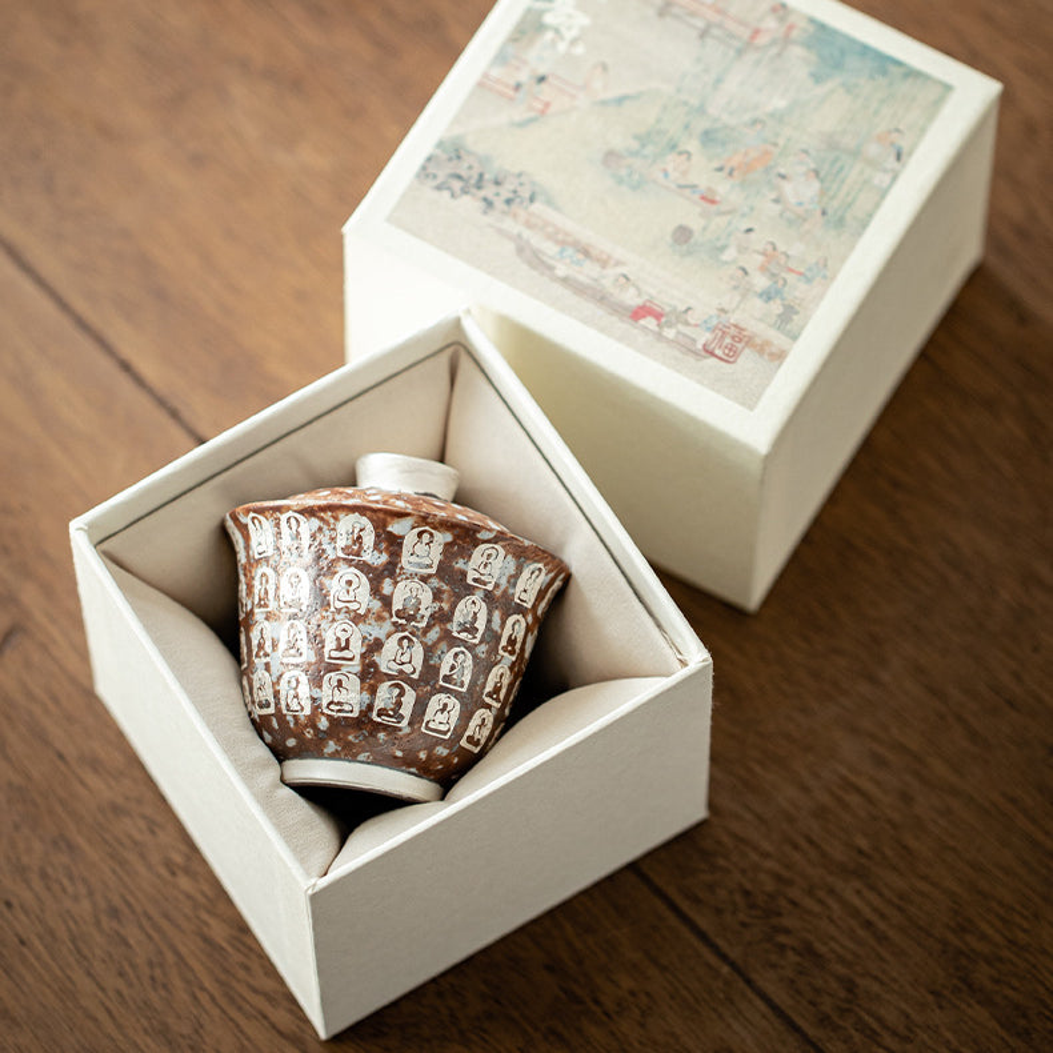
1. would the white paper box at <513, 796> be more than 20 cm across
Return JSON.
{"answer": false}
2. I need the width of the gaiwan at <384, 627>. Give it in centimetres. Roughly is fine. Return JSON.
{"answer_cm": 9}
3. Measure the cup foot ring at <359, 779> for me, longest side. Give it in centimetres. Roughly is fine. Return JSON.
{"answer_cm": 4}
